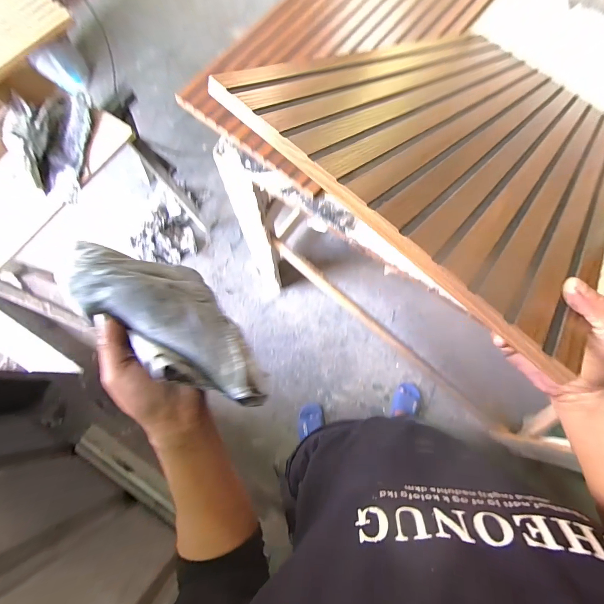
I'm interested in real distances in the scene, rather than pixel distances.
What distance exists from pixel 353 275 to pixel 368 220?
3.998ft

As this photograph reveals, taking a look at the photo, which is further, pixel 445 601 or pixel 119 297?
pixel 119 297

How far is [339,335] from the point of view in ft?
4.503

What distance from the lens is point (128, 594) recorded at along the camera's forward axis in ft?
1.946

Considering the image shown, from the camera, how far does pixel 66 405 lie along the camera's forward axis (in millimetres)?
898

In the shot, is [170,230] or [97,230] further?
[170,230]

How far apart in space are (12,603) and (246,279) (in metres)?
1.142

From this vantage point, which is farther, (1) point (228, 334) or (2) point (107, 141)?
(2) point (107, 141)

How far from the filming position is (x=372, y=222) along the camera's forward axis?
9.90 inches

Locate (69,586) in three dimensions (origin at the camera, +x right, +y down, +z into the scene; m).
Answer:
(-0.383, 0.468, 0.526)

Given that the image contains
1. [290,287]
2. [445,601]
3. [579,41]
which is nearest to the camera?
[445,601]

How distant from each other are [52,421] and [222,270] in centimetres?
81.3

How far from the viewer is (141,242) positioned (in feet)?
4.685

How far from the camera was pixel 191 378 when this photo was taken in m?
0.252

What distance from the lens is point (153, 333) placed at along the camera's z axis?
26.2 centimetres

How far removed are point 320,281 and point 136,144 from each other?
0.816 m

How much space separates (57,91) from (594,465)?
1645mm

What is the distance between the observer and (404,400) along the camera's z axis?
50.64 inches

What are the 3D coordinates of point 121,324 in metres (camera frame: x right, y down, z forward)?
(-0.152, 0.019, 0.267)

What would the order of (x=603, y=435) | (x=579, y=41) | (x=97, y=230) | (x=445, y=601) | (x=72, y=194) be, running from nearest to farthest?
(x=445, y=601) → (x=603, y=435) → (x=579, y=41) → (x=72, y=194) → (x=97, y=230)

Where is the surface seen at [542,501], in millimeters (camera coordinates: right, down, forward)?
(176, 146, 234)

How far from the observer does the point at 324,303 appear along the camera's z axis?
1409 mm

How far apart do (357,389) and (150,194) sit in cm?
137.2
